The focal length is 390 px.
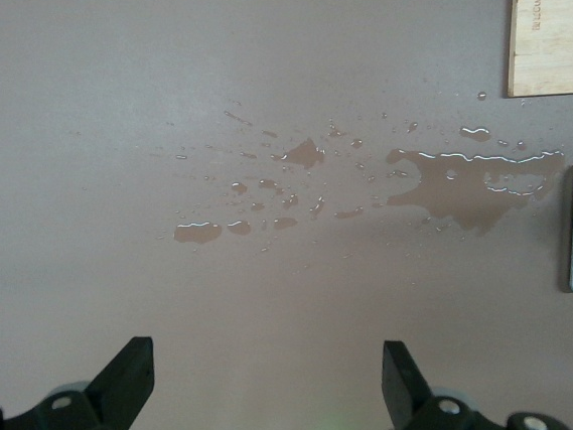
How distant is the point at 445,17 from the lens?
1.735ft

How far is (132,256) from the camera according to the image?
2.003ft

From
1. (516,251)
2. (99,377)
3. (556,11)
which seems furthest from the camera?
(516,251)

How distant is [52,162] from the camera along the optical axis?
1.902 feet

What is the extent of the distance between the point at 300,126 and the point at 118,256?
1.132 feet

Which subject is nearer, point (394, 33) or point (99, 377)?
point (99, 377)

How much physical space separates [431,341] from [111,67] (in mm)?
645

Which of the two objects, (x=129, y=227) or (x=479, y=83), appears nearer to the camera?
(x=479, y=83)

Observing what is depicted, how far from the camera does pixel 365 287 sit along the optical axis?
0.617m

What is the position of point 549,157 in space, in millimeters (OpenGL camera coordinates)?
(390, 85, -568)

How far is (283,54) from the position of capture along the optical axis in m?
0.542

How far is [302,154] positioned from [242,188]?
10.3 cm

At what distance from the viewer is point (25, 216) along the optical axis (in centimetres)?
59.8

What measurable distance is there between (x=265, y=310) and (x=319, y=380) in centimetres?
15.6

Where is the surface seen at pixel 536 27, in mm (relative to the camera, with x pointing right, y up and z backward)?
(338, 254, -518)

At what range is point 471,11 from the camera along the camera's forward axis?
526 millimetres

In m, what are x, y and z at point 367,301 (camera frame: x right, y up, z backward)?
(0.129, -0.139, -0.623)

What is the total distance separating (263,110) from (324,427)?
54.1 centimetres

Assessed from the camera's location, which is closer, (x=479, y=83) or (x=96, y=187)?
(x=479, y=83)

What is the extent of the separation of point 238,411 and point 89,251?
14.35 inches

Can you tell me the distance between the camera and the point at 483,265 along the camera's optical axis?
606 mm

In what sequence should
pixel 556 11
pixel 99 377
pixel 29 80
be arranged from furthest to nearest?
pixel 29 80 > pixel 556 11 > pixel 99 377

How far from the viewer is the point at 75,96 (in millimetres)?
558
